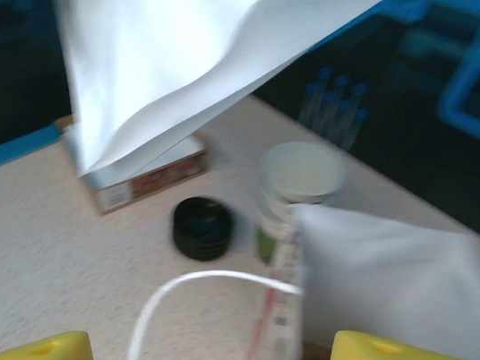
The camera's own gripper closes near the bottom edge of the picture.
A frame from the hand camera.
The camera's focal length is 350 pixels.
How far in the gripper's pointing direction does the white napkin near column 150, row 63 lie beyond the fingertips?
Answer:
0.128 meters
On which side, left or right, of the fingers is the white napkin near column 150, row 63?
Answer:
Left
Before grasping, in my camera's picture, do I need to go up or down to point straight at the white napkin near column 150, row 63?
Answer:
Up
